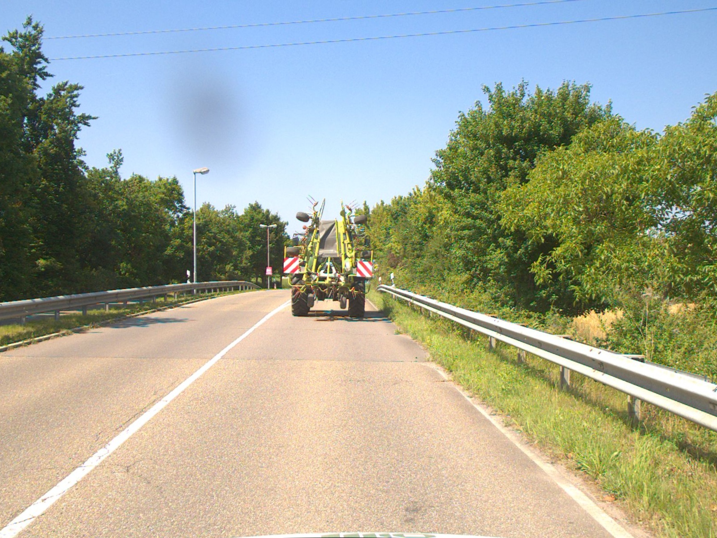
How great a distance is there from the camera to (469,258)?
25860mm

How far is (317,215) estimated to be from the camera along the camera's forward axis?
21.0 meters

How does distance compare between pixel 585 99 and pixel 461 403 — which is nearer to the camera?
pixel 461 403

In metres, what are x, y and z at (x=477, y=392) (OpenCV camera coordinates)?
(1.45, 1.44, 8.86)

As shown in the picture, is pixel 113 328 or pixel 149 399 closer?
pixel 149 399

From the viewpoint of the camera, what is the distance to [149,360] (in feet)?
38.7

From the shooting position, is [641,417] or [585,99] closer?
[641,417]

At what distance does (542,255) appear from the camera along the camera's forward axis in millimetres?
19180

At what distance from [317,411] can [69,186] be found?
2699cm

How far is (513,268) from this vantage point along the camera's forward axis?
18.5 m

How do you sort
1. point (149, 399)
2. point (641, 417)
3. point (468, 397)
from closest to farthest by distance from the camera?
point (641, 417) → point (149, 399) → point (468, 397)

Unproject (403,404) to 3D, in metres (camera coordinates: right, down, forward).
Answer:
(0.51, 1.48, 8.28)

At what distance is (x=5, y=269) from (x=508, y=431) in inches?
915

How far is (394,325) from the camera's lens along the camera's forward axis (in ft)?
66.4

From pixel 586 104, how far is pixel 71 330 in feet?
48.5

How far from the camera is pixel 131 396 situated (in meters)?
8.37

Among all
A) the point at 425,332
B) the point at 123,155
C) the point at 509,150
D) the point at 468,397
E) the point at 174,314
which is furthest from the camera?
the point at 123,155

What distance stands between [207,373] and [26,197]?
1860 cm

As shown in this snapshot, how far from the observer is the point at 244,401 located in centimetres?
826

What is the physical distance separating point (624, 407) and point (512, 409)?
1.10 m

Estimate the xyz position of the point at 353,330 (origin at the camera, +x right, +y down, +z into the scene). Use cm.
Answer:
(-13, 147, 1832)

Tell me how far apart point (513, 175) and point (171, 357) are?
10441 millimetres

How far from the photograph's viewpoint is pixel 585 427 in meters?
6.16
